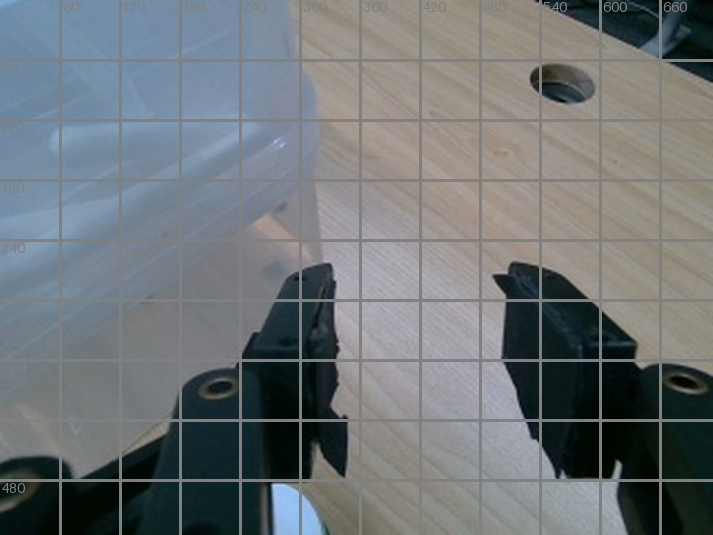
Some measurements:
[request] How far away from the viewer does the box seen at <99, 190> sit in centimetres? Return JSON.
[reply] {"value_cm": 14.0}
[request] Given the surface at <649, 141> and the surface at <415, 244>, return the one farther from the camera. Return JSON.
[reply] {"value": "surface at <649, 141>"}
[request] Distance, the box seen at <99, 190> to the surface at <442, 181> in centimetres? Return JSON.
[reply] {"value_cm": 21.4}
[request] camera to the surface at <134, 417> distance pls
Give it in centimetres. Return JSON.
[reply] {"value_cm": 22.3}
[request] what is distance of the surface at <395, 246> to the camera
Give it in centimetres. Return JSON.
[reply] {"value_cm": 28.2}
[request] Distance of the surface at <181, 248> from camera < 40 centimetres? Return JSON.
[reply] {"value": true}
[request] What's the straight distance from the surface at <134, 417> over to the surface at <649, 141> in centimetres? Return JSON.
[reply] {"value_cm": 35.7}
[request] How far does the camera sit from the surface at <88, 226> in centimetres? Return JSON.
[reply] {"value_cm": 14.2}
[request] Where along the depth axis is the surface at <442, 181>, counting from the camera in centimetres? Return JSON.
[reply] {"value_cm": 30.9}
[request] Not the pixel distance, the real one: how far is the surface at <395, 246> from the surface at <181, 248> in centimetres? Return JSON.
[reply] {"value_cm": 14.4}
